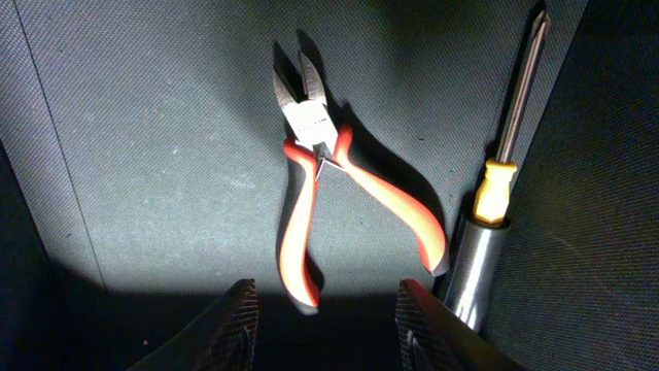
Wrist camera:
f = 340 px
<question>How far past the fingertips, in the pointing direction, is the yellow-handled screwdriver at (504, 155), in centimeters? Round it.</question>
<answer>5 cm ahead.</answer>
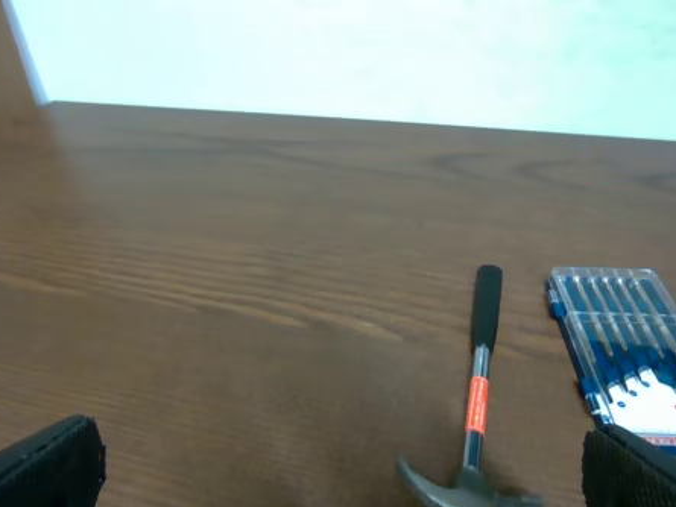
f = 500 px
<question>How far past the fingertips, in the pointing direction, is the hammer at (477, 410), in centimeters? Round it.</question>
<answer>12 cm ahead.</answer>
